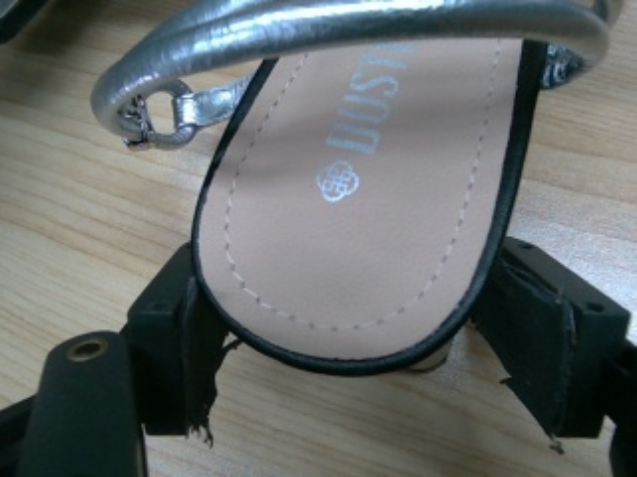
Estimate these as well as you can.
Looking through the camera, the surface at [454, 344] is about 11.1 cm away.
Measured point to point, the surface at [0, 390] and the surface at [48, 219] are 5.6 cm apart.
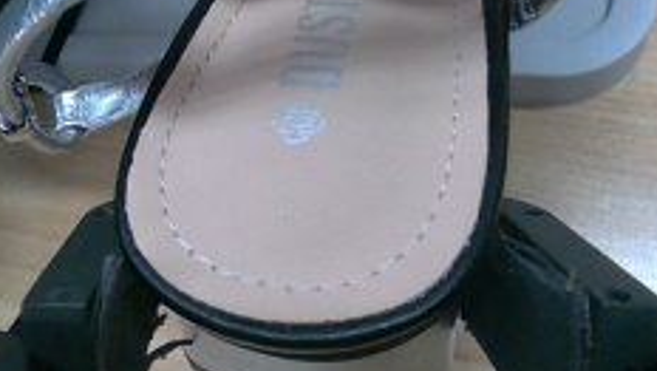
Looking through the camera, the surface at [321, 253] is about 7.8 cm away.
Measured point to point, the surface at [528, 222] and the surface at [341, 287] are 3.3 cm apart.
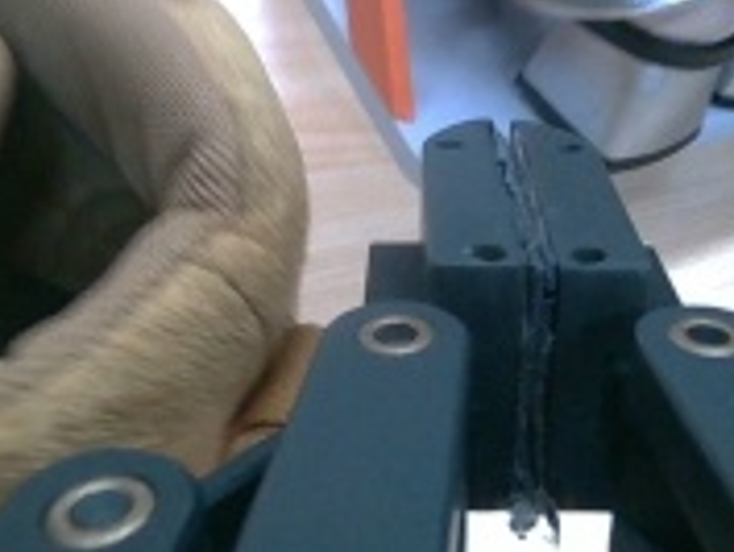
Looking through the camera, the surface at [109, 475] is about 6.5 cm away.
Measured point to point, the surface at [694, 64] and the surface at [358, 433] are 22.4 cm apart.
